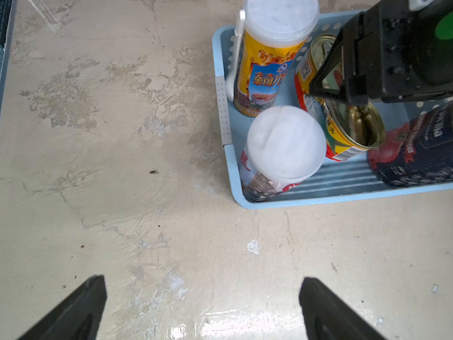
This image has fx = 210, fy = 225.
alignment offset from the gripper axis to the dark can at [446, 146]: Right by 0.226 meters and up by 0.019 meters
